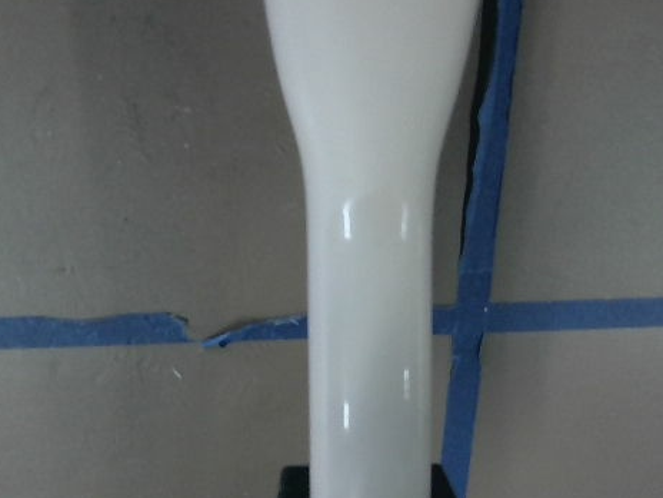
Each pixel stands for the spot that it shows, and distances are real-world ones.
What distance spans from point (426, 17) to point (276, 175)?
0.07 metres

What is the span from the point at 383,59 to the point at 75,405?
14.1cm

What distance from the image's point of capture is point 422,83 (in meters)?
0.12

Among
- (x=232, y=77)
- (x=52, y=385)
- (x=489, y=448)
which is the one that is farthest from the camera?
(x=489, y=448)

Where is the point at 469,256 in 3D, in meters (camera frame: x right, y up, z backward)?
(0.039, -0.002, -0.189)

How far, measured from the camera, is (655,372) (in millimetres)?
210

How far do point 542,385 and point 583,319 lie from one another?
0.081 ft

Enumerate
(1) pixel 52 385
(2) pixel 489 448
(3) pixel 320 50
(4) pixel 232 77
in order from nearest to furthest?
1. (3) pixel 320 50
2. (4) pixel 232 77
3. (1) pixel 52 385
4. (2) pixel 489 448

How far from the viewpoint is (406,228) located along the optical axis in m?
0.12

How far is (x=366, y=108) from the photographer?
114 millimetres

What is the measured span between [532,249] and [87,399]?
13.7 centimetres

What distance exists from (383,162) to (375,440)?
5.1cm

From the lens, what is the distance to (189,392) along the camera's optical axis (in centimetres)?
19.6

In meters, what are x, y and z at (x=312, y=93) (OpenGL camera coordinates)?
(-0.003, 0.027, -0.116)

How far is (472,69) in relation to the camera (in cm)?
17.0

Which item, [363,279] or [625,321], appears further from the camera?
[625,321]

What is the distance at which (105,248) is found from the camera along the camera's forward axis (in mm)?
178

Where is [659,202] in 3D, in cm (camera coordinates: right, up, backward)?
(9.3, 1.3, -18.9)

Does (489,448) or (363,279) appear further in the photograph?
(489,448)

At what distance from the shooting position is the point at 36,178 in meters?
0.17

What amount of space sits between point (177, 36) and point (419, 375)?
100 mm

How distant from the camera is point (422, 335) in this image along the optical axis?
0.12 m

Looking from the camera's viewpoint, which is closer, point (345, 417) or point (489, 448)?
point (345, 417)
